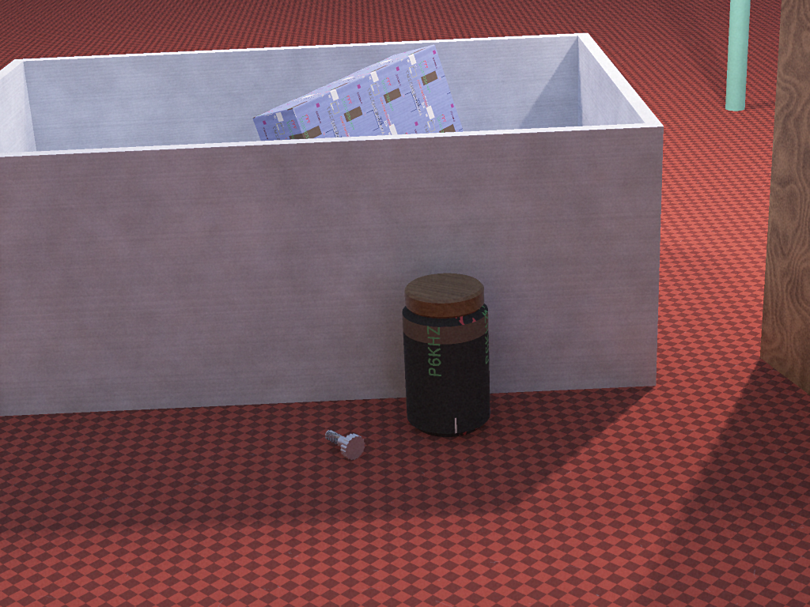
From the camera, how far is the bolt at column 347, row 444?
Answer:
100.0 cm
Depth of the jar at column 446, row 354 from the viewer?
Answer:
100.5 cm
Depth of the spot at column 470, row 279 from the viewer?
Answer:
103.2 cm
How far into the scene is the spot at column 444, row 420, counting from the camera?
Answer:
102.6 cm
What is the depth value of the spot at column 191, row 367?
Answer:
109.4 cm
Kindly provide the distance between the spot at column 616, row 466 and the jar at column 446, row 354.
Answer:
15.0 cm
